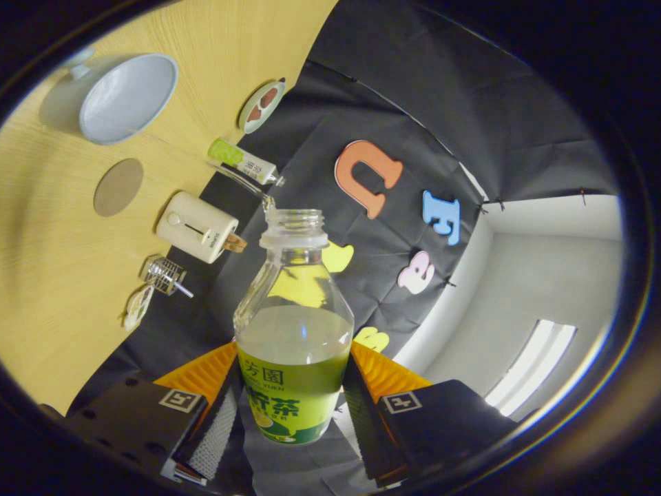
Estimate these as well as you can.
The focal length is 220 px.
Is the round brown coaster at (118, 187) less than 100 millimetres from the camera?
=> no
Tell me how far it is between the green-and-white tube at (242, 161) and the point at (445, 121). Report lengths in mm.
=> 964
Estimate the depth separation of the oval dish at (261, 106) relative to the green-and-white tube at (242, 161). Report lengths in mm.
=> 75
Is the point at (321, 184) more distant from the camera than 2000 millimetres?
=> no
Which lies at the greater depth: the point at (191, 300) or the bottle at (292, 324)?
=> point at (191, 300)
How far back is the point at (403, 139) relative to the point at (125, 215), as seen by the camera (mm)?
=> 586
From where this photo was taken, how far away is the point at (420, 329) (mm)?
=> 1333
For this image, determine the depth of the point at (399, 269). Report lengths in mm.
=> 1088
